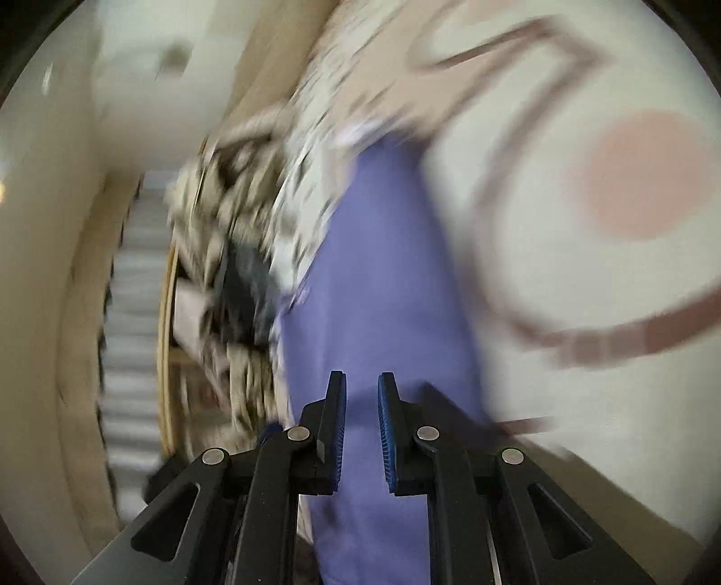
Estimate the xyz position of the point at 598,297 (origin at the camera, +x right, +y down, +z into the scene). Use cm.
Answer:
(7.8, -0.4, 6.8)

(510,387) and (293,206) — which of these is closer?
(510,387)

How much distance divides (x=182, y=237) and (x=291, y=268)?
39.8 cm

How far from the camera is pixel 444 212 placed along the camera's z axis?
0.454ft

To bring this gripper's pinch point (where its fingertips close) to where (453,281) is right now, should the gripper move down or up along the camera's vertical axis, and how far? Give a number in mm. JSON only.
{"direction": "up", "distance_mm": 50}

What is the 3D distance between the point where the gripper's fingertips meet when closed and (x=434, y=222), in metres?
0.093

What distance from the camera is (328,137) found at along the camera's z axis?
1.092 feet

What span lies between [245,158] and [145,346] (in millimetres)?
891

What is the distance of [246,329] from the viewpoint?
1.725 feet

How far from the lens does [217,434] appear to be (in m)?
0.761

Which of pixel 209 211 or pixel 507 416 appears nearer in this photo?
pixel 507 416

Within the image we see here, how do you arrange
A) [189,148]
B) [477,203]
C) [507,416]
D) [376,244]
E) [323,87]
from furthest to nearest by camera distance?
[189,148]
[323,87]
[376,244]
[477,203]
[507,416]

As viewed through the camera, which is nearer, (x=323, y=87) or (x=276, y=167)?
(x=323, y=87)

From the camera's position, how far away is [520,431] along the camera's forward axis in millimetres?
90

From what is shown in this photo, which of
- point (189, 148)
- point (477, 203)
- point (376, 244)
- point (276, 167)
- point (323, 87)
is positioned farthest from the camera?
point (189, 148)

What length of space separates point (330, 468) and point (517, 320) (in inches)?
3.41

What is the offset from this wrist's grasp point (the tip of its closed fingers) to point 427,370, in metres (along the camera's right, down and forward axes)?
(0.030, -0.007, 0.003)

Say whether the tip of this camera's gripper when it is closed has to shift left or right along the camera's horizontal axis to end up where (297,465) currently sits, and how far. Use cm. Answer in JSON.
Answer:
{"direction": "left", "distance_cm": 2.0}

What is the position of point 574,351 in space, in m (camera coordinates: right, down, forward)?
(0.073, 0.015, 0.075)

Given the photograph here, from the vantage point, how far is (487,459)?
71 mm

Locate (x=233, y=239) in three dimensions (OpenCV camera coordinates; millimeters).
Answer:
(-259, -141, 502)

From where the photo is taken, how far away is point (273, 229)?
1.572 feet

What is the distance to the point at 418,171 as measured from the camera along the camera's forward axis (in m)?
0.156

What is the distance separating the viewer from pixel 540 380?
8.7 cm

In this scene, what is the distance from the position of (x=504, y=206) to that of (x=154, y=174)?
171.5 cm

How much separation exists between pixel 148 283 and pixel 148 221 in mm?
341

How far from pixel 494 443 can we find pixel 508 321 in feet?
0.169
